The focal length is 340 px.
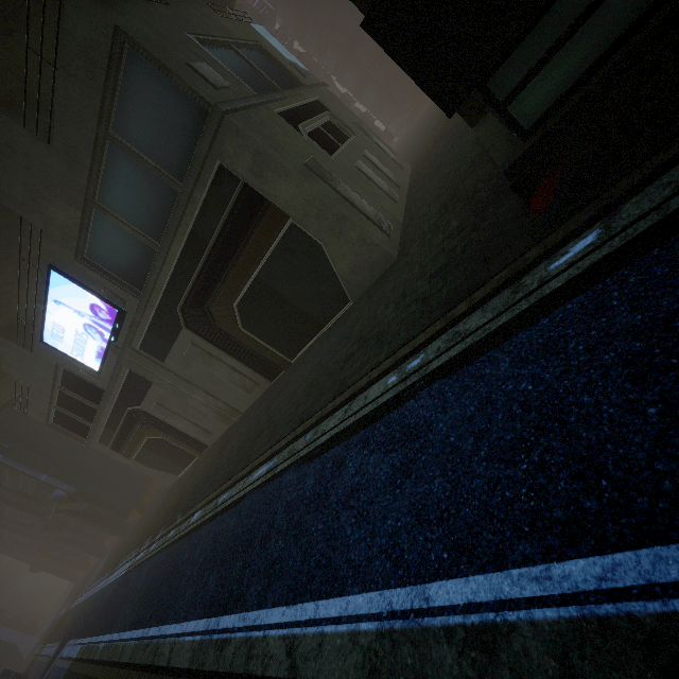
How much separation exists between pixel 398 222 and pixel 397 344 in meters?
7.34

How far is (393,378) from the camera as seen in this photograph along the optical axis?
6062 millimetres

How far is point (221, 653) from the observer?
538 centimetres

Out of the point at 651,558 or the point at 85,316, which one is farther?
the point at 85,316

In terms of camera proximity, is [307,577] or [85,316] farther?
[85,316]

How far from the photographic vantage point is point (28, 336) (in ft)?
58.4

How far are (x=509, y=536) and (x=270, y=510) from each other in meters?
5.56

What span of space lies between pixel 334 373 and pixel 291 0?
47753mm

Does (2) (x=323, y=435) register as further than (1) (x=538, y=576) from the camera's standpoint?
Yes

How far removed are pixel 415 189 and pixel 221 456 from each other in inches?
566

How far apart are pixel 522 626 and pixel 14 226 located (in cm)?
1902

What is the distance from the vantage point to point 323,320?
12469 mm

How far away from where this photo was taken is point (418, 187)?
558 inches

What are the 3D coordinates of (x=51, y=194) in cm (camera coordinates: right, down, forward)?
(-963, -484, 1135)

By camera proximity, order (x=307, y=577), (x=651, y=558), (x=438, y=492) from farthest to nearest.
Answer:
(x=307, y=577)
(x=438, y=492)
(x=651, y=558)

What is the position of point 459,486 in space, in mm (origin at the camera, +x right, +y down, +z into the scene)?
(1227, 1497, 3459)

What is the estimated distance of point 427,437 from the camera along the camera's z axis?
14.2 ft

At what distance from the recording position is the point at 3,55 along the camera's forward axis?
9.24 meters

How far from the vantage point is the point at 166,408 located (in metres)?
18.2

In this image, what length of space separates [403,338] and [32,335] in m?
19.1

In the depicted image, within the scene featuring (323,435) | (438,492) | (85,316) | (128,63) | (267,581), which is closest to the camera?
(438,492)

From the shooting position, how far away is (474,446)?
361 cm

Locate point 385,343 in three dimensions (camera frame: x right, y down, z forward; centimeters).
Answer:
(97, 8, 716)
